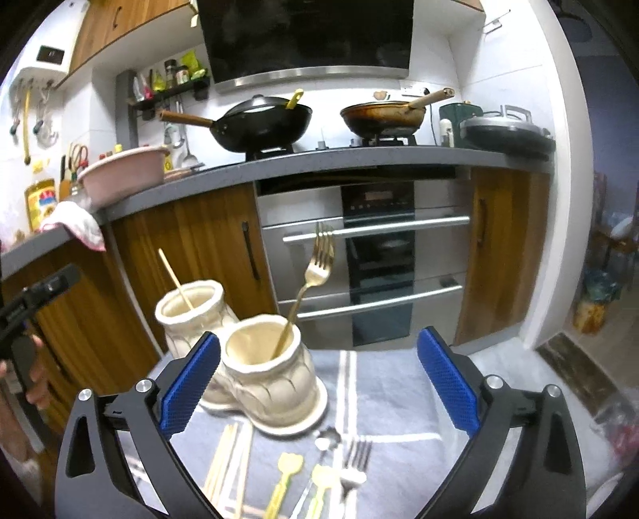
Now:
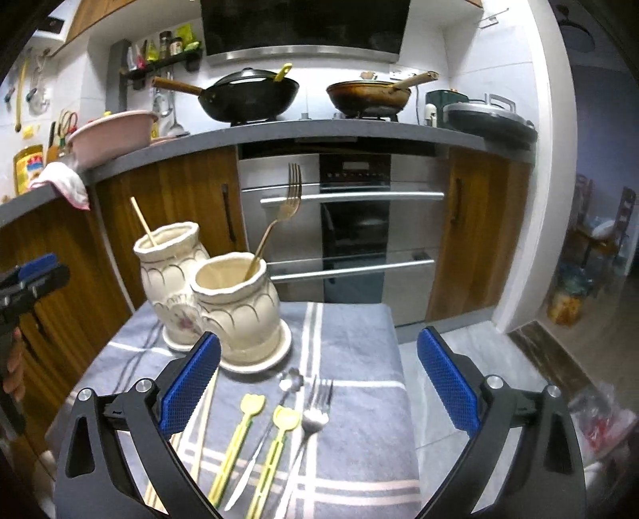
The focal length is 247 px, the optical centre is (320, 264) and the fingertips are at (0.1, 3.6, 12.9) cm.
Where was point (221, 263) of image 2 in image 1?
[251, 327]
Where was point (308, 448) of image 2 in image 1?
[347, 504]
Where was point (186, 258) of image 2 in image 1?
[213, 325]
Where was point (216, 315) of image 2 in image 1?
[251, 388]
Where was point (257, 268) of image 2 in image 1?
[291, 337]
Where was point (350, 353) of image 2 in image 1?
[386, 407]
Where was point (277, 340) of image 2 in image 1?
[313, 401]
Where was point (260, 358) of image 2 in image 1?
[296, 419]
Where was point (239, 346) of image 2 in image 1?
[275, 411]
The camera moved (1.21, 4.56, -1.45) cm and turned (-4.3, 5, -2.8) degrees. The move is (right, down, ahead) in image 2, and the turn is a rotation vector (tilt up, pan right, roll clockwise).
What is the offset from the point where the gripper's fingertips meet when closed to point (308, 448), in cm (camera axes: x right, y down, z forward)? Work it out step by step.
Same point in image 1: (347, 504)
Lens distortion: too large to triangulate
Estimated depth ~ 17.6 cm
Right of the camera ~ -1.1 cm
Down from the camera ~ 16.6 cm
Offset = (right, down, depth) - fingertips = (-1.1, 16.6, 17.6) - (0.1, 3.6, 12.9) = (-1.2, 13.0, 4.7) cm
Between the fingers? no
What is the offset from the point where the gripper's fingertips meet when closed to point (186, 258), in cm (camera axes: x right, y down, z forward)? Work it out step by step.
Same point in image 1: (213, 325)
Lens distortion: too large to triangulate
Estimated depth ~ 23.3 cm
Right of the camera ~ -14.1 cm
Down from the camera ~ -0.6 cm
Offset = (right, down, depth) - fingertips = (-14.1, -0.6, 23.3) - (0.1, 3.6, 12.9) = (-14.2, -4.2, 10.4) cm
Between the fingers? no
